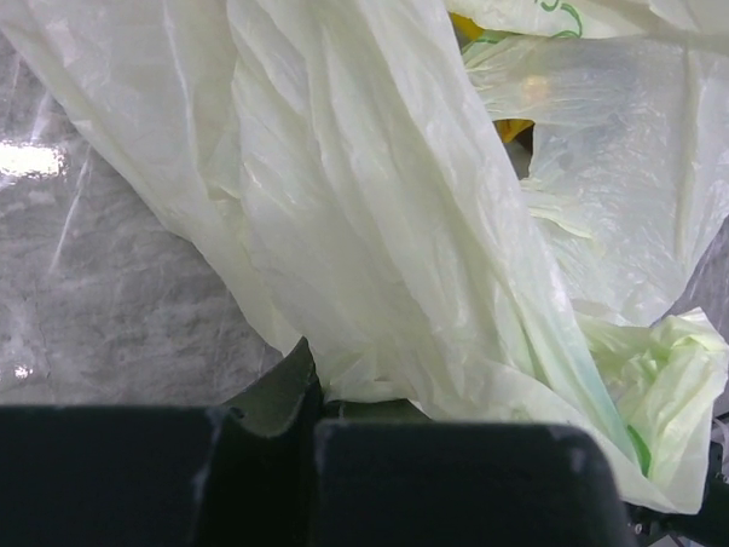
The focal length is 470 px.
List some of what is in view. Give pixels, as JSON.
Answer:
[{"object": "film", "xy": [369, 220]}]

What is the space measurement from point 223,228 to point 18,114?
0.298 feet

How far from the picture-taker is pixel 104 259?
20.4 cm

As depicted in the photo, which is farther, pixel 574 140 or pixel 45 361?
pixel 574 140

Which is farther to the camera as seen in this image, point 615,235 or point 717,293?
point 717,293

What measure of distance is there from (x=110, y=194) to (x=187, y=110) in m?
0.05

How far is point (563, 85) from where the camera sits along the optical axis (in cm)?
24.6

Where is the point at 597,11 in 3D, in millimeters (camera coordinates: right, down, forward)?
(100, -112, 202)

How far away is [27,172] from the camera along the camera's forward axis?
0.19m

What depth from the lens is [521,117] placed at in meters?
0.25

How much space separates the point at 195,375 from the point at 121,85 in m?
0.14

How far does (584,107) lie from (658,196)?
6.9cm

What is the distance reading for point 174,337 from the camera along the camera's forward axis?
222mm

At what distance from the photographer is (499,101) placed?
0.24 meters

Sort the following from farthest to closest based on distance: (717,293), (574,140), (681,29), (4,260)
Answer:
(717,293), (574,140), (681,29), (4,260)

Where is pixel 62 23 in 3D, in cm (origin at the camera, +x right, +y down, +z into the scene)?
(-12.2, -10.1, 18.5)

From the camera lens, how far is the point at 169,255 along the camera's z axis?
218mm

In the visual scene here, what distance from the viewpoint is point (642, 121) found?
25.9 centimetres
